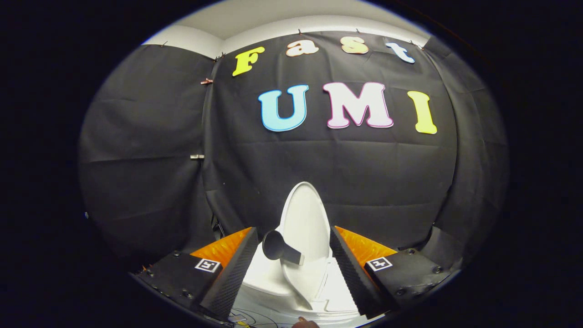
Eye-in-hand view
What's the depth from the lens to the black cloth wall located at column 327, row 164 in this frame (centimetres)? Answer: 76.1cm
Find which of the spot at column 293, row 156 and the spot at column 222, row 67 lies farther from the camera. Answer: the spot at column 222, row 67
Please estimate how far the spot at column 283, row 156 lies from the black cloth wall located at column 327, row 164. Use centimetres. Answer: 25.2cm
